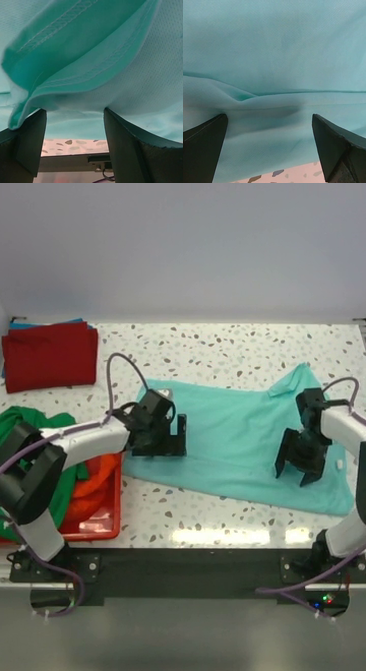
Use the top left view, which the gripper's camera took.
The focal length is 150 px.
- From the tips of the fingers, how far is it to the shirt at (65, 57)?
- 0.064 m away.
